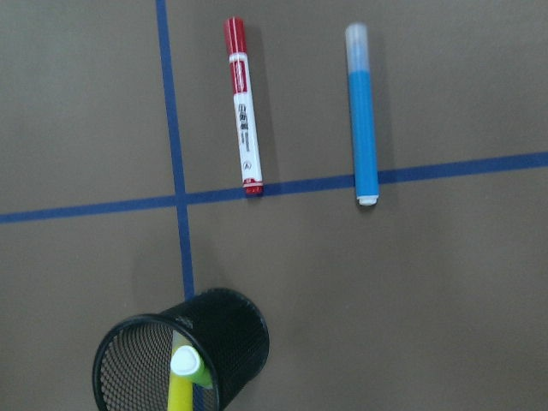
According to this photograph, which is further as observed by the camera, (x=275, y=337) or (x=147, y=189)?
(x=147, y=189)

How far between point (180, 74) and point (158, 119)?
0.147ft

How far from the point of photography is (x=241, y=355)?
0.28 m

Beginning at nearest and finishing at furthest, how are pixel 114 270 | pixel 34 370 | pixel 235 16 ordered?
pixel 235 16
pixel 114 270
pixel 34 370

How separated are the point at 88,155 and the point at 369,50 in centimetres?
27.4

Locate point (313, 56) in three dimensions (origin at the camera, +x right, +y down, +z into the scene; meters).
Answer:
(0.032, -0.118, 0.316)

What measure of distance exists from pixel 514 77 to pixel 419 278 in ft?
0.51

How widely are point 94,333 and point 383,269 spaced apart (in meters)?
0.27

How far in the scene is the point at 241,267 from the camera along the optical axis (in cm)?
32.8

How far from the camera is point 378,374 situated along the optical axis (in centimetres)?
29.2

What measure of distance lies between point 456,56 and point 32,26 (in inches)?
16.28

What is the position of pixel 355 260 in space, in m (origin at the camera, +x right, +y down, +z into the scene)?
(0.062, 0.043, 0.299)

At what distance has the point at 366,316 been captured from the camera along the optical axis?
29.6cm

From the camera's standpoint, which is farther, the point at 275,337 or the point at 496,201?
the point at 275,337

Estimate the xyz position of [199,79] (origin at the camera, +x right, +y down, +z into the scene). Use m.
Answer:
(-0.065, -0.110, 0.347)

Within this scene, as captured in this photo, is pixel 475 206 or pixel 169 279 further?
pixel 169 279

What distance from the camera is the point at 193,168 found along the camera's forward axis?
34.5 cm

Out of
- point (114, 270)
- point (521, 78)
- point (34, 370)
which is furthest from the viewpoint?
point (34, 370)

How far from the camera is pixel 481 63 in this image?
27.8cm

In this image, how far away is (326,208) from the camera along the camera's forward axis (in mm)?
308

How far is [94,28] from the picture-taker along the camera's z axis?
0.39 meters

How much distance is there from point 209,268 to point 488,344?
21.7 centimetres

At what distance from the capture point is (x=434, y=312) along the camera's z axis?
0.923 ft
